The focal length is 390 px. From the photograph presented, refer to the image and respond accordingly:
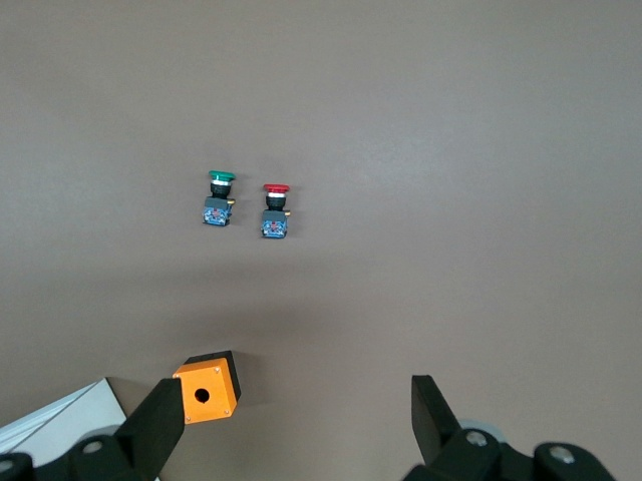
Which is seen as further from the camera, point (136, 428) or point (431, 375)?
point (431, 375)

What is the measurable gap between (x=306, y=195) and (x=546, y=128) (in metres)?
0.36

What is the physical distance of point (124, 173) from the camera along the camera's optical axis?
58.6cm

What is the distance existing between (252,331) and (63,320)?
0.30 metres

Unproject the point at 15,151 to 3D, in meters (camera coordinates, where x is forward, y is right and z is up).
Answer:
(0.586, -0.469, 0.138)

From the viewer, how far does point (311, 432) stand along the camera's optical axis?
624mm

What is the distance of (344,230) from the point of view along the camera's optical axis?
1.923 feet

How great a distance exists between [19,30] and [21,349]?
0.49m

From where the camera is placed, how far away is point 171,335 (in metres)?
0.61

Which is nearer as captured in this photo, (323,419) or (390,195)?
(390,195)

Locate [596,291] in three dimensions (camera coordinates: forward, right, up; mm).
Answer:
(585, 416, -75)

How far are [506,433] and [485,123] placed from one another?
48.5 centimetres

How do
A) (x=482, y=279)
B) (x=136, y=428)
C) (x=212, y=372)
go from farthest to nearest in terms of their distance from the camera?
(x=482, y=279)
(x=212, y=372)
(x=136, y=428)

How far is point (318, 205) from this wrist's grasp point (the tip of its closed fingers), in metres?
0.43

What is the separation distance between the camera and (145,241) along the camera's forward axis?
0.60 m

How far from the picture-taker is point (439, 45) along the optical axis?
55.3cm

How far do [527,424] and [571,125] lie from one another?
1.524ft

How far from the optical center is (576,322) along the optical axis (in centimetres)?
59.2

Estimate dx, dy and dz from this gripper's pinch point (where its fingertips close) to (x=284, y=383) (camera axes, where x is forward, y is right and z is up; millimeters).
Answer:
(452, -51, -165)

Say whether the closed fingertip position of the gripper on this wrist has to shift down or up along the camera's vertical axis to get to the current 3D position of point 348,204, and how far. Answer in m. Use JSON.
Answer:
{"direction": "up", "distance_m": 0.115}

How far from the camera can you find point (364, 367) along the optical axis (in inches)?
23.98

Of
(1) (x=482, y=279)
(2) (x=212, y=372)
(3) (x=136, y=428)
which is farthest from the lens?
(1) (x=482, y=279)

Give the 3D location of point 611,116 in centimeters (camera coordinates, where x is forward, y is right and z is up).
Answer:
(55.7, 41.7, 18.2)

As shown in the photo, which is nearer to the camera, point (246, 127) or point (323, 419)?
point (246, 127)

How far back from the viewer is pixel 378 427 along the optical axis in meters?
0.62

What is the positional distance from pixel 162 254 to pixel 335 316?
0.934ft

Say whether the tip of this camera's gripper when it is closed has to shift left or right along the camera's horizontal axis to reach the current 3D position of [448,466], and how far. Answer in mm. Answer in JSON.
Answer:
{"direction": "right", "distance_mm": 41}
